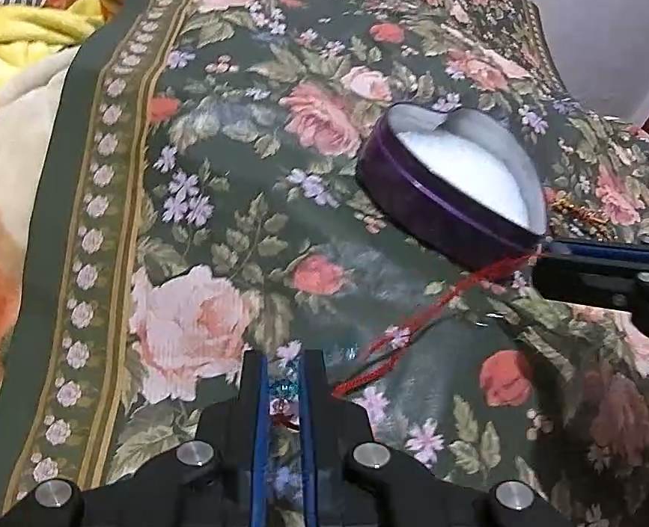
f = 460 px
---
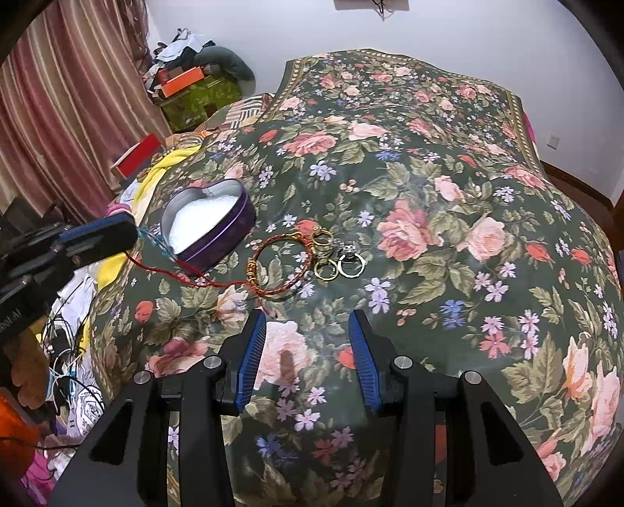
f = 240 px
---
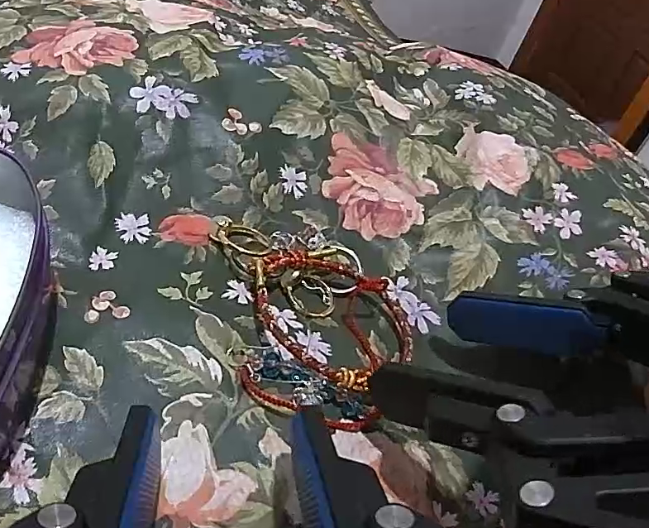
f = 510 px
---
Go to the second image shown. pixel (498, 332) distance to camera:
8.9cm.
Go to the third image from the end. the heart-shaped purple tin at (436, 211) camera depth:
20.6cm.
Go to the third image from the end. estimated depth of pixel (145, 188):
20.7cm.
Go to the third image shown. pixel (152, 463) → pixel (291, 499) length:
4.6cm.
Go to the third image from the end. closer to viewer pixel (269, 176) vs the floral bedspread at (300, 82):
Pixel (269, 176).
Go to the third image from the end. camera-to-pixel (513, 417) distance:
16.7cm.
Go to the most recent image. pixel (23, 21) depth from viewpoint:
21.0cm.
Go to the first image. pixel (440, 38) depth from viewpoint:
34.7cm.
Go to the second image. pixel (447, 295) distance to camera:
13.8cm.
